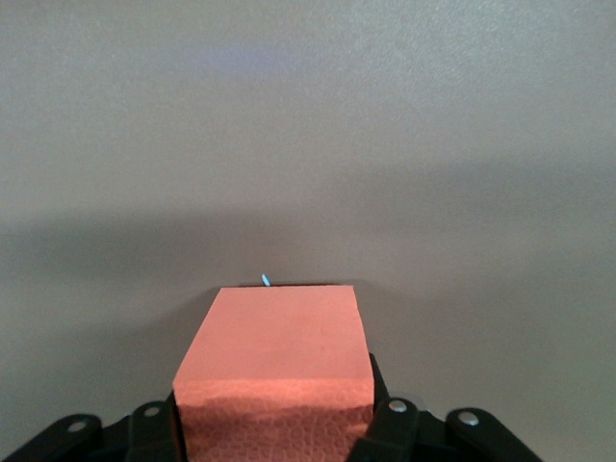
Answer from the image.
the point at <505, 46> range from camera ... 15.5 cm
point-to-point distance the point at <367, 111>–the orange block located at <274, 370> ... 11.0 cm
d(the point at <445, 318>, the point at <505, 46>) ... 12.6 cm
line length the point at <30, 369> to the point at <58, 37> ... 15.6 cm
